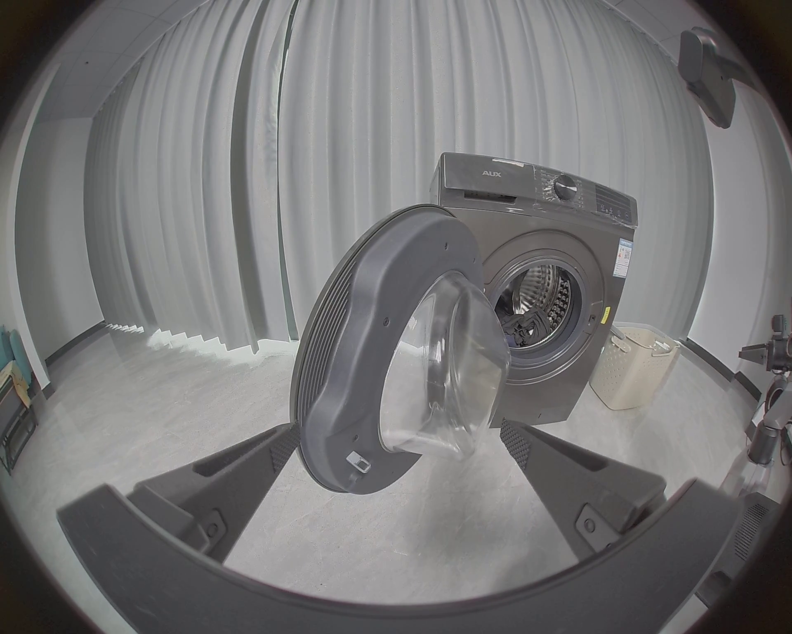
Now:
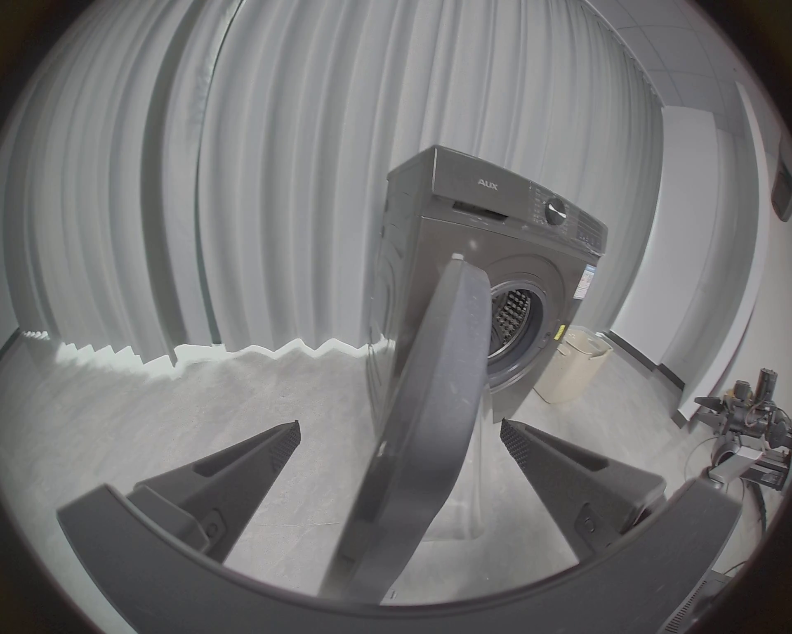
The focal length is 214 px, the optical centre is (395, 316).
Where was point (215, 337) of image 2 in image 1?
[293, 334]
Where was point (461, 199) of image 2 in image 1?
[470, 189]
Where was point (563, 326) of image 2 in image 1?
[608, 308]
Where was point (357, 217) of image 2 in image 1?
hidden
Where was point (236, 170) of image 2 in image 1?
[309, 196]
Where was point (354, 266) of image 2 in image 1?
hidden
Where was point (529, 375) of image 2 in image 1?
[577, 366]
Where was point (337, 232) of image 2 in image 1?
hidden
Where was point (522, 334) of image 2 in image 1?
[567, 320]
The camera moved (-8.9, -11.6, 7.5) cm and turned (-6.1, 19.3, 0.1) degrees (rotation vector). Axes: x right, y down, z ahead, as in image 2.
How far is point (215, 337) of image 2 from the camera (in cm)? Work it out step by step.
Match in image 1: (293, 334)
Lens distortion: too large to triangulate
Depth ≈ 85.6 cm
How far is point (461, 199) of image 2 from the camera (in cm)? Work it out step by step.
Match in image 1: (470, 189)
Lens distortion: too large to triangulate
Depth ≈ 32.2 cm
